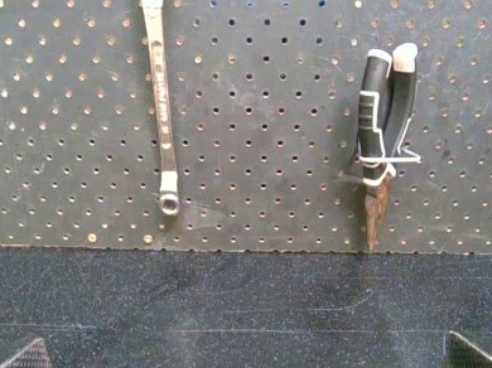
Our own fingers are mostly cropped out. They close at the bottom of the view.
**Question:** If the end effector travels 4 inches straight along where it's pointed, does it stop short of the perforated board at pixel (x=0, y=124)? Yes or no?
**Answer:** yes

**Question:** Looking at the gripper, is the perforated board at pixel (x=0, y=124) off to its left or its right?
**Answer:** left

